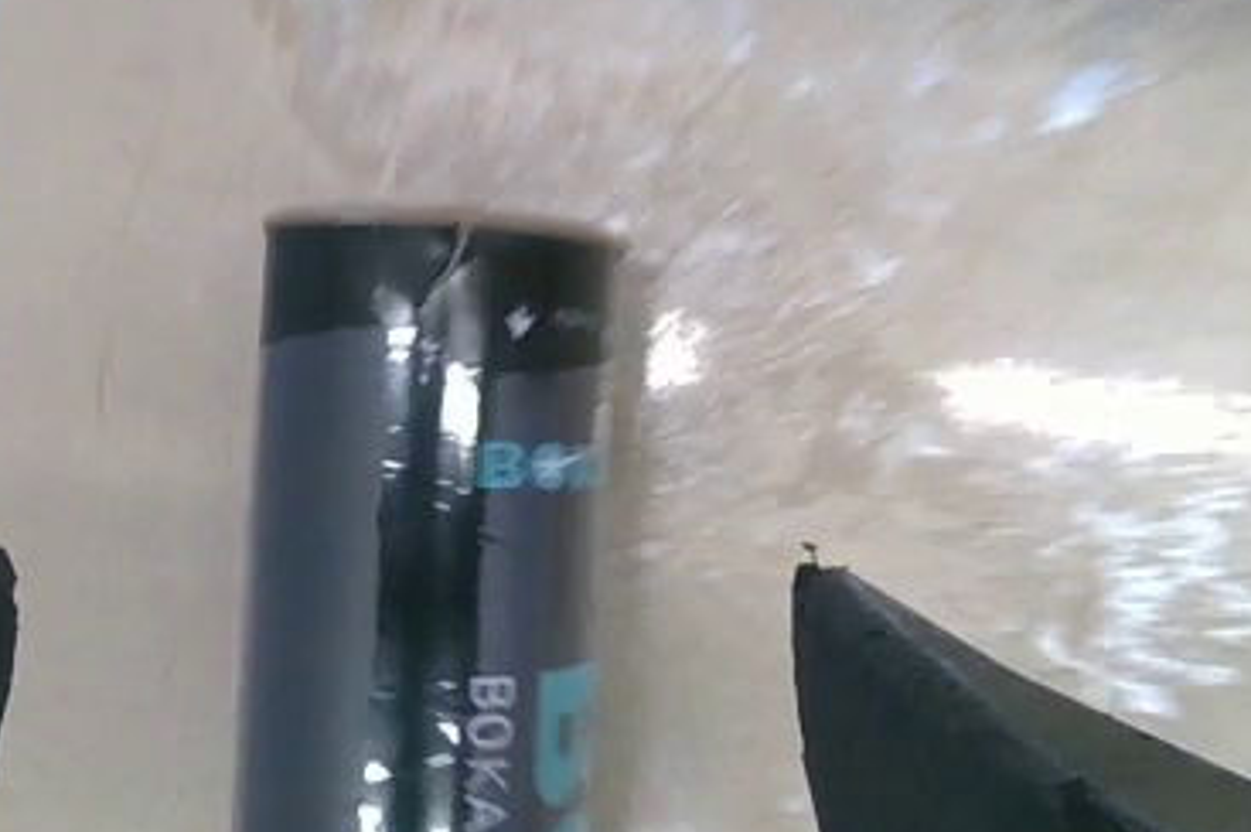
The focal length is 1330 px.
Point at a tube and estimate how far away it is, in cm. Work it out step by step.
Position in the image: (434, 700)
Endpoints: (245, 693), (585, 711)
Apparent size = sqrt((585 - 245)**2 + (711 - 693)**2) = 340 px
Actual size ~ 6.1 cm
Depth = focal length * actual size / apparent size = 1330 * 6.1 / 340 = 23.9 cm
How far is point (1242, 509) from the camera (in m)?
0.251
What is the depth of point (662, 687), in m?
0.276
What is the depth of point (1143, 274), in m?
0.257
